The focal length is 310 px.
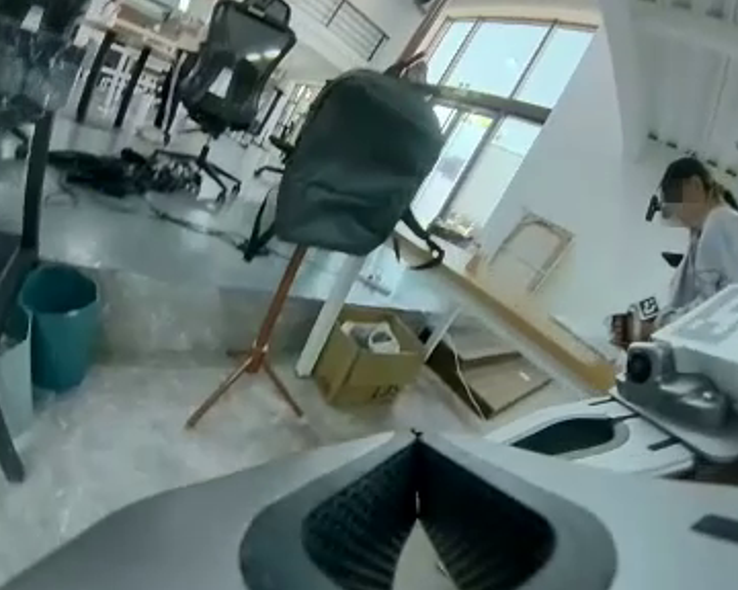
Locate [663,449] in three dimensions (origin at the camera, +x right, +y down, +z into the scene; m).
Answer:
(0.120, 0.069, 0.089)

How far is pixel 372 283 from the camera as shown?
6.200 ft

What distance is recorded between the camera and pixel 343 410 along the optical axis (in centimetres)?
129.7

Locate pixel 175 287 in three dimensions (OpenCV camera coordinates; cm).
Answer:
(-65.2, -1.8, 98.2)

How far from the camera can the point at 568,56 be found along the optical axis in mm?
3330

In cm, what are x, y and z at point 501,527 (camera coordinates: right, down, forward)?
(3.1, 5.8, 6.3)

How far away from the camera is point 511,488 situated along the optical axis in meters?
0.063

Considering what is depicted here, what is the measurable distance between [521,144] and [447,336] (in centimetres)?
357.9

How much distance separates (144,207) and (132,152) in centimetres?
57.7

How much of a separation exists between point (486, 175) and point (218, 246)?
165.26 inches

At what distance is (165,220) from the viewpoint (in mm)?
1290

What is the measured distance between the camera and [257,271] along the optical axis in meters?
1.323

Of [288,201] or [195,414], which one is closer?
[288,201]

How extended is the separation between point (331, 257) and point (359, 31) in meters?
6.317

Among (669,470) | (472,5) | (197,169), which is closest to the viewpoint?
(669,470)

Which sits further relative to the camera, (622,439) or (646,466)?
(622,439)

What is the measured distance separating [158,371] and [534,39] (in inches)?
246.14

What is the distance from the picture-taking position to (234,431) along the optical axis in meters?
0.962

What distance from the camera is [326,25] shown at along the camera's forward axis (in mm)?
5014

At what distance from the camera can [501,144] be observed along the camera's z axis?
164.30 inches

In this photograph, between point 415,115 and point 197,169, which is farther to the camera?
point 197,169

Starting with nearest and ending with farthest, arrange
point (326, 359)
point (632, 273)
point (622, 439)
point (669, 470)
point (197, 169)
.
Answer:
1. point (669, 470)
2. point (622, 439)
3. point (326, 359)
4. point (197, 169)
5. point (632, 273)

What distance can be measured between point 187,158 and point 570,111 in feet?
13.847
